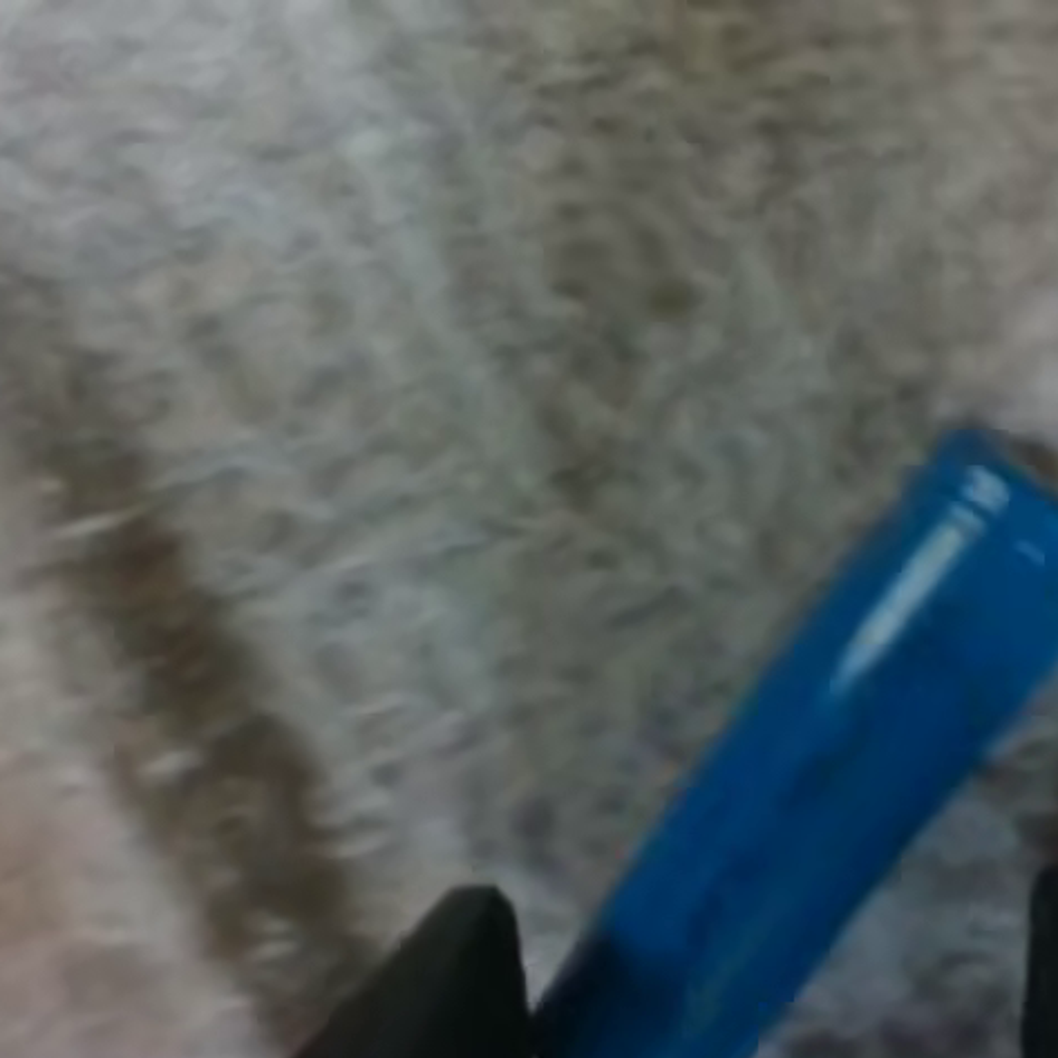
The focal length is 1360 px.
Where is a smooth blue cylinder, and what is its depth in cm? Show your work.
Position in the image: (967, 593)
Edge pixels: (738, 716), (904, 845)
Apparent size = √((904 − 738)² + (845 − 716)²) = 210 px
True size ≈ 1.6 cm
Distance = focal length × true size ÷ apparent size = 1360 × 1.6 ÷ 210 = 10.4 cm
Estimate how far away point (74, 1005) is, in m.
0.141
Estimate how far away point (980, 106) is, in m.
0.103
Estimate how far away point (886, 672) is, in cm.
10.1
